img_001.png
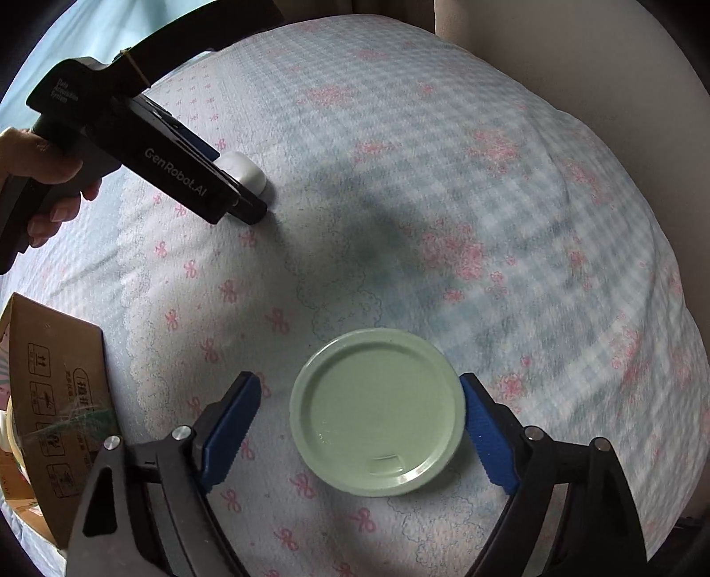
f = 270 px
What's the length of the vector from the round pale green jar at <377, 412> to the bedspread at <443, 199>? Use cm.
Roughly 13.1 cm.

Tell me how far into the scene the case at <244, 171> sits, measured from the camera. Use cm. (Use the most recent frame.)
Roughly 16.1 cm.

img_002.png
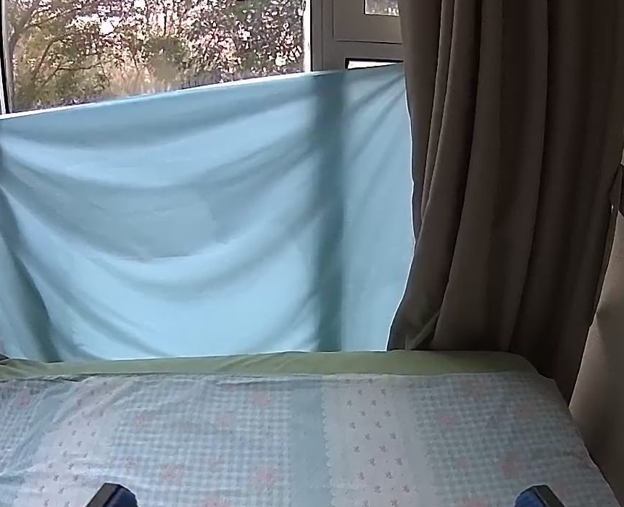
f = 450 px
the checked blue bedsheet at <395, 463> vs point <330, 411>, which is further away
Point <330, 411>.

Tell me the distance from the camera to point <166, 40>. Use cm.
Roughly 96.8 cm.

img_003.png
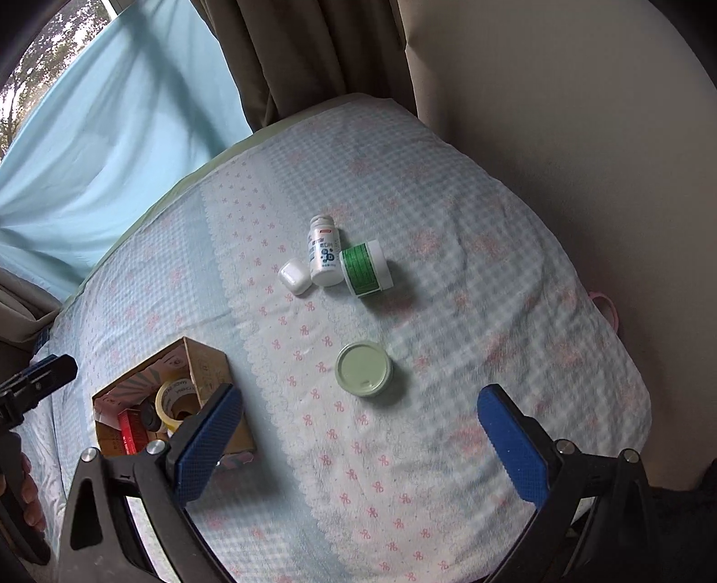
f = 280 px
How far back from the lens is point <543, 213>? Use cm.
Roughly 51.1 cm.

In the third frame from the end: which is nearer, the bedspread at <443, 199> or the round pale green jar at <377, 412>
The round pale green jar.

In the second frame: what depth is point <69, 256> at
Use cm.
Roughly 111.0 cm.

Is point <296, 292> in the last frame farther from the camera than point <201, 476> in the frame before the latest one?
No.

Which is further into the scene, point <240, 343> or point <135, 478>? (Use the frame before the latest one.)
Point <240, 343>.

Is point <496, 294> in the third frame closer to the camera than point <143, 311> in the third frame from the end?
No.

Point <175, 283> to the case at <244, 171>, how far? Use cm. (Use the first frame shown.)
Roughly 9.1 cm.

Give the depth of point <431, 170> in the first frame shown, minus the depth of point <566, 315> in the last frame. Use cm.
-15.3 cm.

